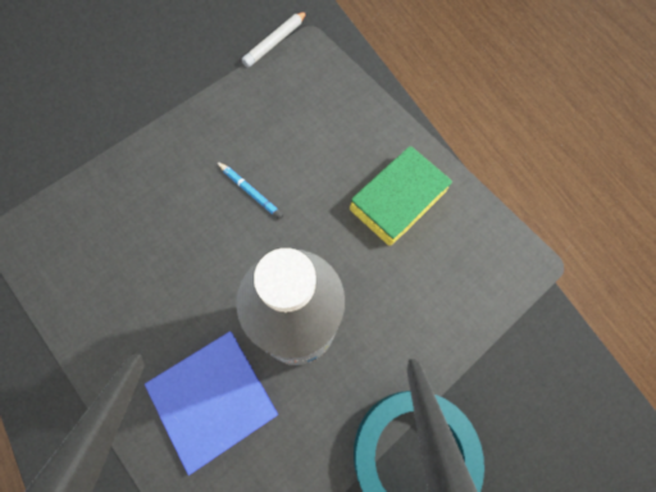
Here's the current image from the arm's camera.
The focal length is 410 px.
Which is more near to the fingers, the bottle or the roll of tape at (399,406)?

The bottle is nearest.

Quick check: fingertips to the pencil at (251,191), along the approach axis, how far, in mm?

Something like 326 millimeters.

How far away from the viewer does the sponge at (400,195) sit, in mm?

Close to 415 millimeters.

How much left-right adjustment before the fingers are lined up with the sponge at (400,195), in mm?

87 millimeters to the right, approximately.

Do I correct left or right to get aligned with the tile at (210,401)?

My answer: left.

